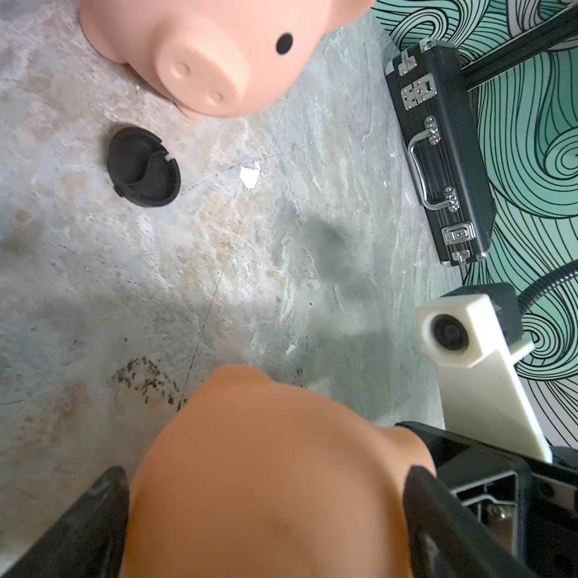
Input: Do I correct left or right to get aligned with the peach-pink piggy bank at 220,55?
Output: It's left for the peach-pink piggy bank at 220,55.
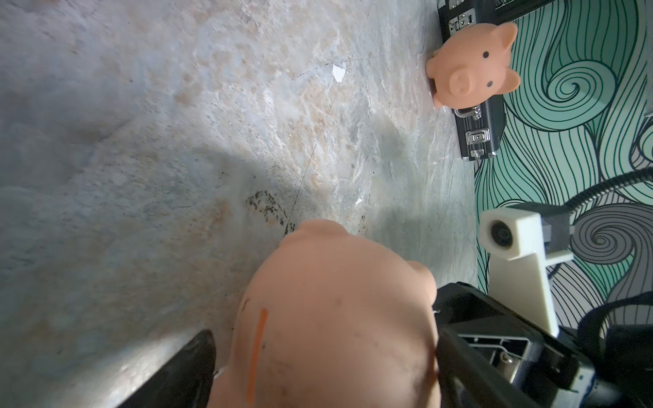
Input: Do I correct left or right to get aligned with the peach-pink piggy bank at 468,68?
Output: It's right for the peach-pink piggy bank at 468,68.
